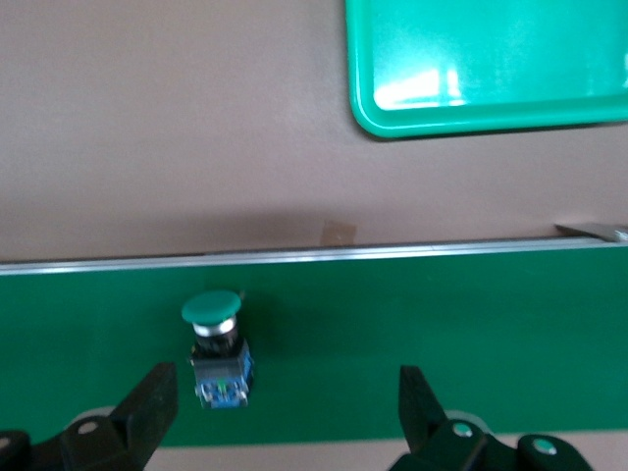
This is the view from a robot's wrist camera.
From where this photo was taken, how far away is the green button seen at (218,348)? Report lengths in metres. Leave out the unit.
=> 0.245
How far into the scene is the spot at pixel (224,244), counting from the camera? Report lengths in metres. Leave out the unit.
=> 0.337
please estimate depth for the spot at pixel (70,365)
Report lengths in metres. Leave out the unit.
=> 0.282
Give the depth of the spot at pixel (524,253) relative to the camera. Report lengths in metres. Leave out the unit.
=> 0.262
